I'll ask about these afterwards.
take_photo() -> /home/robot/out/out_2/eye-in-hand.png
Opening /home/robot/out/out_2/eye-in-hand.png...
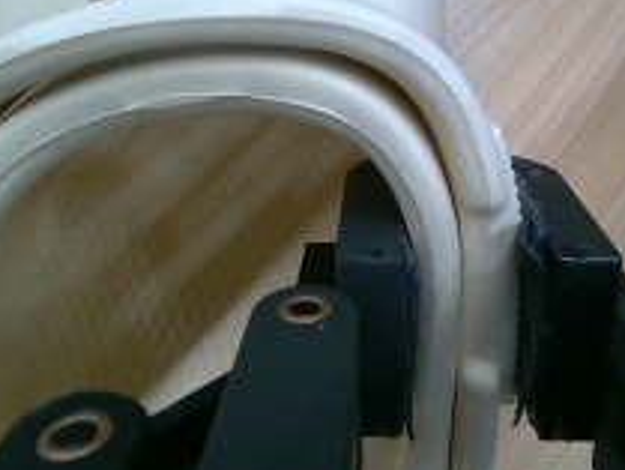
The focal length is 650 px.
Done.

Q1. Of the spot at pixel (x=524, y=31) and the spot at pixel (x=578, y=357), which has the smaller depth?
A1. spot at pixel (x=578, y=357)

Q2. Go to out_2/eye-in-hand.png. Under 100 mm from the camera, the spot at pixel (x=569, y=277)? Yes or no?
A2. Yes.

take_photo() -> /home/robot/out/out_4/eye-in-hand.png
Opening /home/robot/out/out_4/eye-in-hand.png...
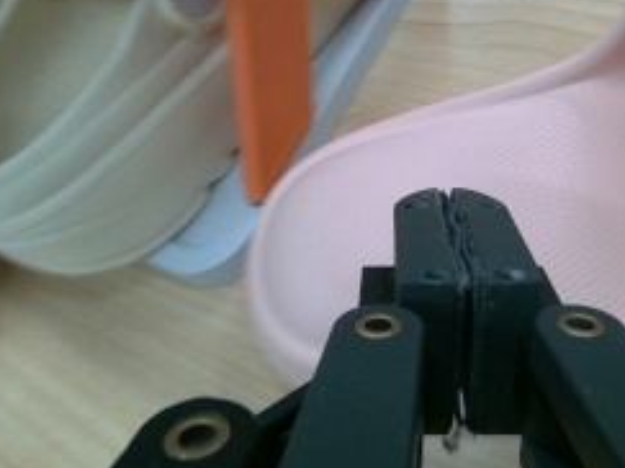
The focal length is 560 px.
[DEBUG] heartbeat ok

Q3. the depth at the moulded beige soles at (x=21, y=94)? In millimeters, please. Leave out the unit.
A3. 215

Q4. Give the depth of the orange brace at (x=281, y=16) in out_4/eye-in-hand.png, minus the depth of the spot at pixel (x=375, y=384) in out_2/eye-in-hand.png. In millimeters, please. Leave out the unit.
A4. 95

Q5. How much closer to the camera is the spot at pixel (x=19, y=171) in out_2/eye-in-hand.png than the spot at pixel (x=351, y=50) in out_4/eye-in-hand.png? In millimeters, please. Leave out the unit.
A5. 131

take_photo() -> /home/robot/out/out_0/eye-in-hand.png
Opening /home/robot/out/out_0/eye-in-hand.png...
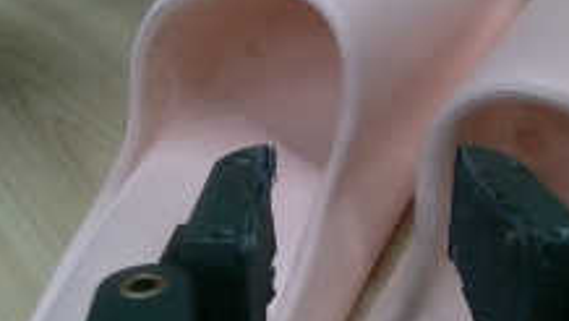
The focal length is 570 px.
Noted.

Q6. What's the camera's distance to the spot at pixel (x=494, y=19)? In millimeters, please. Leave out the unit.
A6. 193

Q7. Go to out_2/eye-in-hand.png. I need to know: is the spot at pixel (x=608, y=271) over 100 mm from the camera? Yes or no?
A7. No.

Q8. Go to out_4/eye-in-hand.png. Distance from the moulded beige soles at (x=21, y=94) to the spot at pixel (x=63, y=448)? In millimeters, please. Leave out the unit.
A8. 123

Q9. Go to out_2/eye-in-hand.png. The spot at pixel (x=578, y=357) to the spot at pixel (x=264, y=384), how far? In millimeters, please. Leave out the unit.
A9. 39

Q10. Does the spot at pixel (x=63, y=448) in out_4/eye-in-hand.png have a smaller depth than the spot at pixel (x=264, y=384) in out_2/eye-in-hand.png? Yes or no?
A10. No.

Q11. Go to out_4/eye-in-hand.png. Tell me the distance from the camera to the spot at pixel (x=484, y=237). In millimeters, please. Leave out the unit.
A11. 86

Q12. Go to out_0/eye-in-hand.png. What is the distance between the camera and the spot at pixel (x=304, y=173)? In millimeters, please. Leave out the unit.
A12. 206

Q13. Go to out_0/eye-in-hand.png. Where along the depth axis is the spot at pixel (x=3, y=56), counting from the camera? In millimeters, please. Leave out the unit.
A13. 306

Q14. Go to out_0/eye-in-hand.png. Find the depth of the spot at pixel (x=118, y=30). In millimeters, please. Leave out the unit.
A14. 290

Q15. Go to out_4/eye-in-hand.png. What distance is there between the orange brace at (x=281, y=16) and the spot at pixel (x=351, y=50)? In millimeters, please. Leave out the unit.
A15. 48

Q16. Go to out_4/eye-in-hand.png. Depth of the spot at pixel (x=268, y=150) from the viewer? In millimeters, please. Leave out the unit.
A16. 186

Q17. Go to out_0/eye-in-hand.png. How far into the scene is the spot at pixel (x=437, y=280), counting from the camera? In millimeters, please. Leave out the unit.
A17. 171

